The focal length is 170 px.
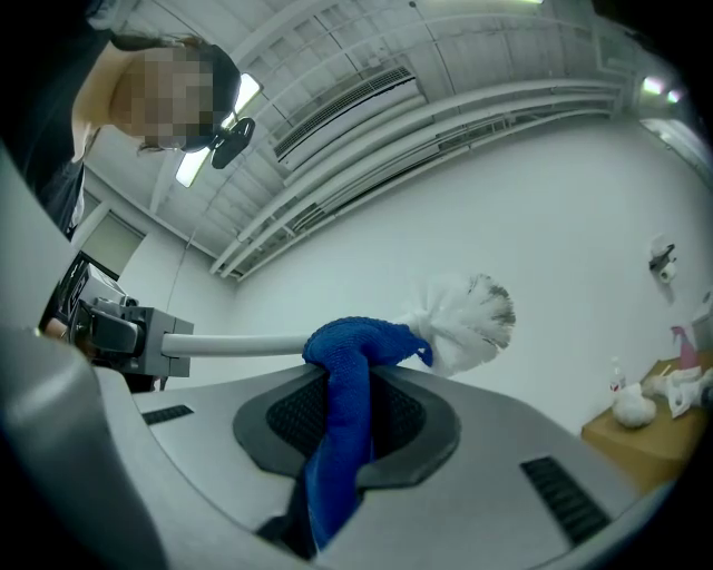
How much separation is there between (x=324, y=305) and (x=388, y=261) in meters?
0.548

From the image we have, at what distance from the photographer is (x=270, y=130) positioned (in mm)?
1132

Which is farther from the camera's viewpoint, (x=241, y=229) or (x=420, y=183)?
(x=241, y=229)

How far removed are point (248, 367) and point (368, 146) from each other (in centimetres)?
224.4

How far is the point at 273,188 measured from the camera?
163.4cm

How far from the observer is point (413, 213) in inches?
45.29

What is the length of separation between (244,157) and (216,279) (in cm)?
175.1

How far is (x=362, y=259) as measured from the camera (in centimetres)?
120.9

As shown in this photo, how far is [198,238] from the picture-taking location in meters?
1.912

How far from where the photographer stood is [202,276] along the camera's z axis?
6.298 feet

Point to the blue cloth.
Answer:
[348, 412]

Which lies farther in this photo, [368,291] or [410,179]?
[410,179]

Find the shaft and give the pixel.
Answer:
(241,345)

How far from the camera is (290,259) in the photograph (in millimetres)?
1787

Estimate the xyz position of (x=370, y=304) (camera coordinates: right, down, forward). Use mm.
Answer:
(106, 157, 1006)

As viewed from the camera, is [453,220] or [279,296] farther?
[279,296]

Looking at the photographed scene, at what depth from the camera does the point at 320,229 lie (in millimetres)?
1735

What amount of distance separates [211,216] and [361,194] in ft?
6.310

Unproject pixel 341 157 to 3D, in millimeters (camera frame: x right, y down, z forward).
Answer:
(-87, -937, 1132)
